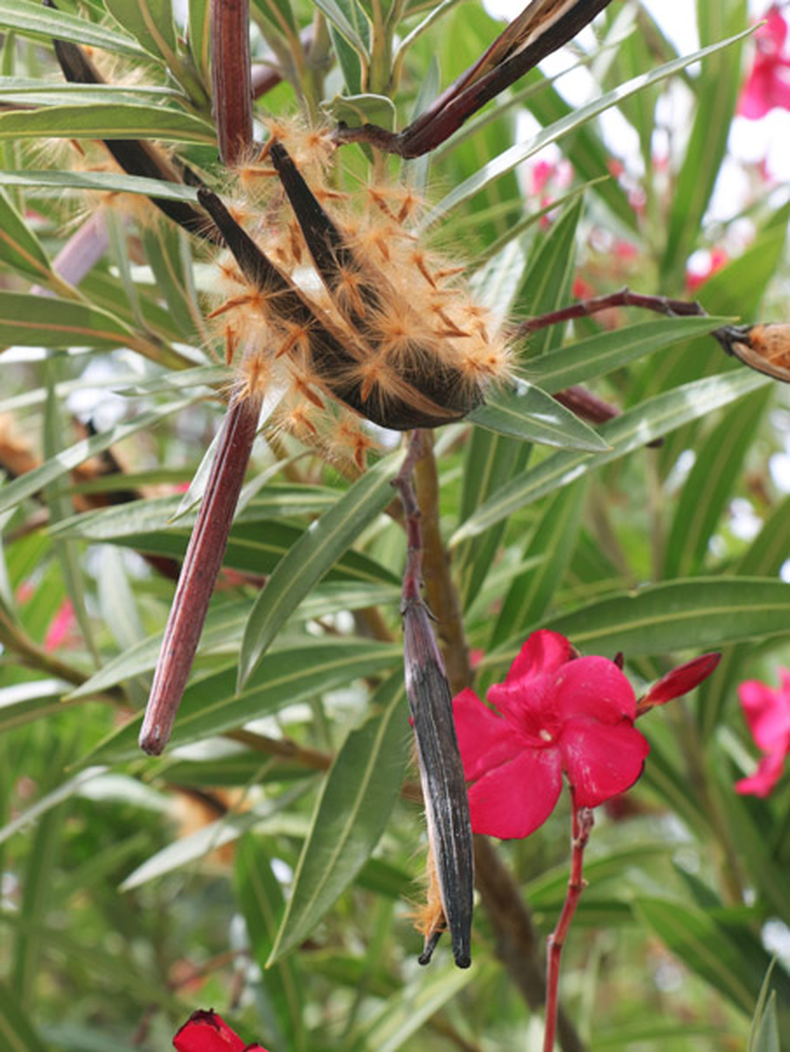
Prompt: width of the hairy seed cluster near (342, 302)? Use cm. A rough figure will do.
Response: I'd put it at 5 cm.

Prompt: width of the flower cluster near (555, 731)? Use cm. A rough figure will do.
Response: I'd put it at 4 cm.

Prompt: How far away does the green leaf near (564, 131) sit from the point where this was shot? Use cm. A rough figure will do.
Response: About 41 cm from the camera.

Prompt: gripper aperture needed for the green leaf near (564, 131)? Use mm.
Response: Best guess: 16 mm.

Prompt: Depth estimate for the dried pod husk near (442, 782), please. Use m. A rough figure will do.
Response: Somewhere near 0.36 m.

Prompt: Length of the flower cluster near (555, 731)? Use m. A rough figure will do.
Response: 0.07 m.

